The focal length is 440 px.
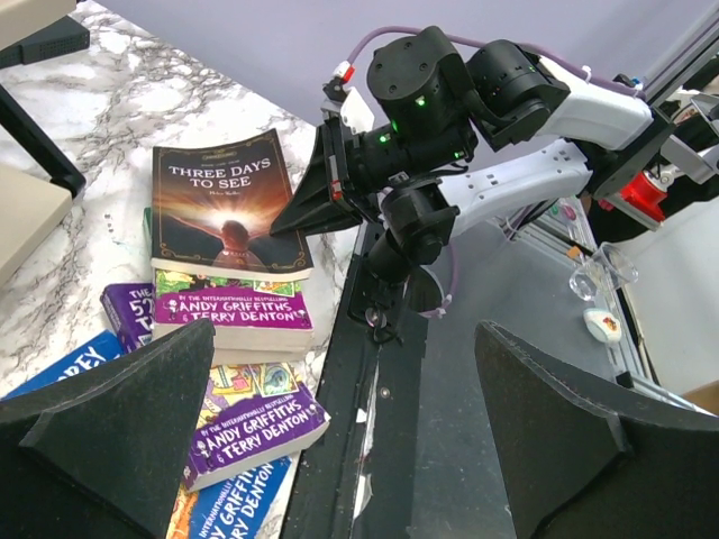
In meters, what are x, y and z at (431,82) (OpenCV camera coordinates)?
(0.052, -0.144, 0.329)

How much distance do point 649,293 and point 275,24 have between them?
280.1 cm

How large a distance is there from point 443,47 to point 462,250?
45.8cm

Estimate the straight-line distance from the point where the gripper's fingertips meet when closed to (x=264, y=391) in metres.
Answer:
0.269

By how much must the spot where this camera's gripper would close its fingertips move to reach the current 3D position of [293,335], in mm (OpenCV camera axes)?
(-54, 34, 236)

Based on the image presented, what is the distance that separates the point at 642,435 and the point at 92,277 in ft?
1.530

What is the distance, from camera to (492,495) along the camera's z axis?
0.491 metres

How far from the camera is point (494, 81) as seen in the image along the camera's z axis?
375 millimetres

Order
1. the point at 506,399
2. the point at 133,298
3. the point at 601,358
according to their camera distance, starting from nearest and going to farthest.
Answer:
the point at 506,399
the point at 133,298
the point at 601,358

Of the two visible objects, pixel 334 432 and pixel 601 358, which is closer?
pixel 334 432

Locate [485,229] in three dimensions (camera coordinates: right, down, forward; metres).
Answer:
(0.232, -0.086, 0.834)

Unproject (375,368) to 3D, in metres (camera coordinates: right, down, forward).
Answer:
(0.015, 0.110, 0.517)

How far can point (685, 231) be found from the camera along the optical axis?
261.2 cm

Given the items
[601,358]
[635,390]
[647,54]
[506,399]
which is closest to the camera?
[506,399]

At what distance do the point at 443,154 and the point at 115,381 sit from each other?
35.9cm

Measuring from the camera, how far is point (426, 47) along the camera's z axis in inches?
13.03

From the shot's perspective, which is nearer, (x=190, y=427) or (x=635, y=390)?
(x=190, y=427)

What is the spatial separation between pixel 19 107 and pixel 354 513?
48.7 centimetres

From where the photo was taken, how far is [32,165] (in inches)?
18.03

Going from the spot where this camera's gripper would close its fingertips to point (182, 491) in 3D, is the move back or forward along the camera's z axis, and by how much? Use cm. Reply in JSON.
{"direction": "forward", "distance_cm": 16.0}

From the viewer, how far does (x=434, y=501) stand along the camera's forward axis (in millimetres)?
453

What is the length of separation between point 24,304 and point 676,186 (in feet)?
5.321

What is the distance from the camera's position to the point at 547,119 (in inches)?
15.21

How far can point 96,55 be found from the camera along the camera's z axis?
23.73 inches

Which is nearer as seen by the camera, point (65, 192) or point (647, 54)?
point (65, 192)

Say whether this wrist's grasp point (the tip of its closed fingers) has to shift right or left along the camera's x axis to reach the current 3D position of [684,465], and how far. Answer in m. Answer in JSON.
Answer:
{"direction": "right", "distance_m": 0.046}

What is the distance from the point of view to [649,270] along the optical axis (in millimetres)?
2744
